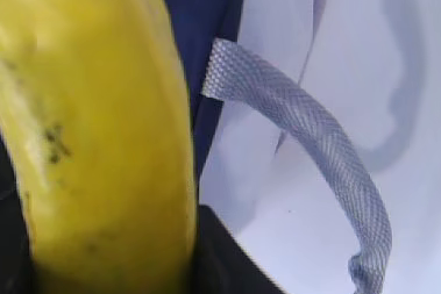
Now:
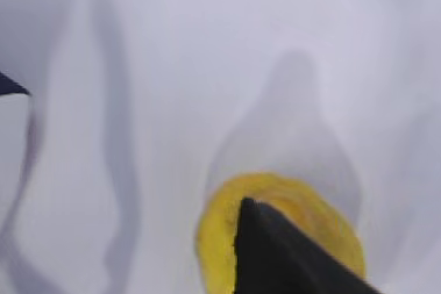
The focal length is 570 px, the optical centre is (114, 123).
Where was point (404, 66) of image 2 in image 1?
out of view
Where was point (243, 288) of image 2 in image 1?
on the gripper
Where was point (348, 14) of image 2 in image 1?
out of view
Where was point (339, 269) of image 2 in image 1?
on the gripper
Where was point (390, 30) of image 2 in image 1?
out of view
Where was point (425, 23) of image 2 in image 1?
out of view
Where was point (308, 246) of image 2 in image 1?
on the gripper
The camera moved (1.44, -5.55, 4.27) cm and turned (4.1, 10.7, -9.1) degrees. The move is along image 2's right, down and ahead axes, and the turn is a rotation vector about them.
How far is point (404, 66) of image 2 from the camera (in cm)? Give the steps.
Same point in image 1: out of view, so can't triangulate
Estimated depth ≈ 29.7 cm
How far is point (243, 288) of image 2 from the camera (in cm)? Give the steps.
Same point in image 1: it moves with the camera, so can't triangulate
Estimated depth ≈ 11.3 cm
